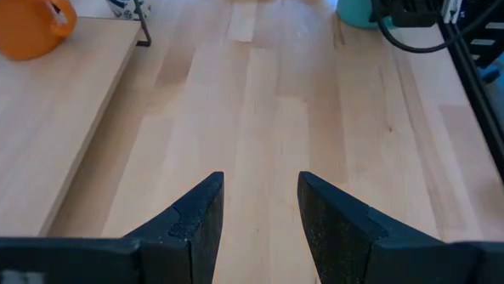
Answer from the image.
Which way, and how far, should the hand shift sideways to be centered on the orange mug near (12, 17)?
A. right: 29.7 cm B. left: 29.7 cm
B
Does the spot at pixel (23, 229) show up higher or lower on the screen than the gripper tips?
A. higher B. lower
B
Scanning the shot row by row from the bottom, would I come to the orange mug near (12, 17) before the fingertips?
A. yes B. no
B
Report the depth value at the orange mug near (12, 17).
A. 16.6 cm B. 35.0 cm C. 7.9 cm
B
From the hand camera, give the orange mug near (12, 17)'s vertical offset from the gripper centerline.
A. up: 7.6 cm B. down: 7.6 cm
A
